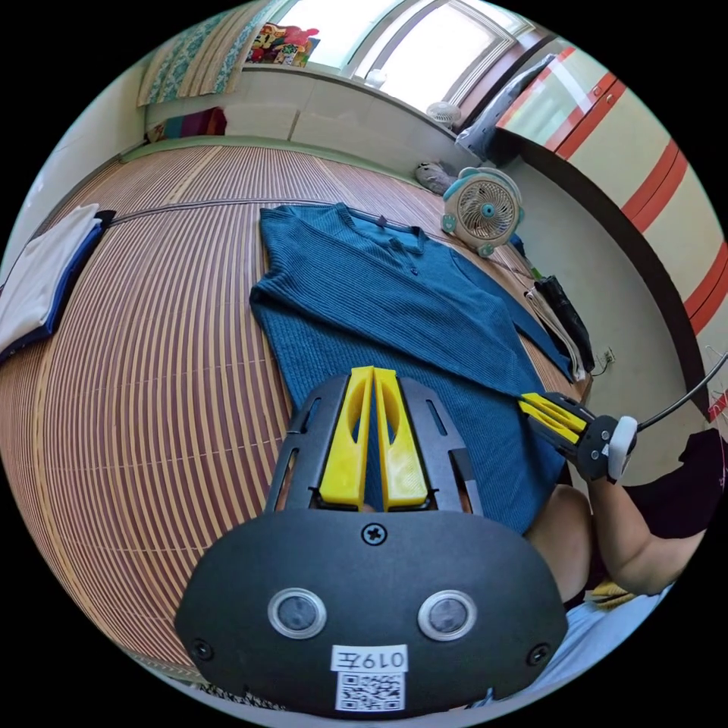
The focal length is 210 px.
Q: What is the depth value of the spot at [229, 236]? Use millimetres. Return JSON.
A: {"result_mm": 273}
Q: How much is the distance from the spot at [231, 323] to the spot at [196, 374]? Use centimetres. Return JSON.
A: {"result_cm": 7.1}
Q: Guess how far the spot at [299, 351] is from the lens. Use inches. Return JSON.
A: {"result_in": 8.6}
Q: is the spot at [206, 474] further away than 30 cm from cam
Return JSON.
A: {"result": false}
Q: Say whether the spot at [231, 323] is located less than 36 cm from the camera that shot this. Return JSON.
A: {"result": true}
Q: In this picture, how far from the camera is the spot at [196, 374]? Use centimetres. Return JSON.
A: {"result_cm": 17.5}
